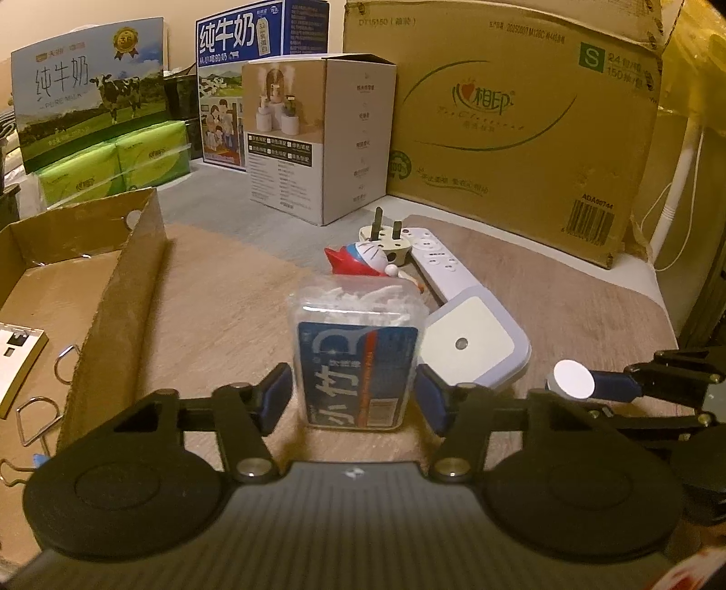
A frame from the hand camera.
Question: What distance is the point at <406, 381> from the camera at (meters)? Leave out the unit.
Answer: 0.142

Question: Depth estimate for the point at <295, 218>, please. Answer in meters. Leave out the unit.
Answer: 0.378

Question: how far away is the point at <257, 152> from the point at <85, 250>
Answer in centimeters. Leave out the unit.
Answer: 23.3

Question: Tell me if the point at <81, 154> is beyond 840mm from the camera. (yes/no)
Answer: No.

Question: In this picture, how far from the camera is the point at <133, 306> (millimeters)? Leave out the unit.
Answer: 202

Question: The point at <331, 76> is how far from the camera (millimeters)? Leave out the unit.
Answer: 273

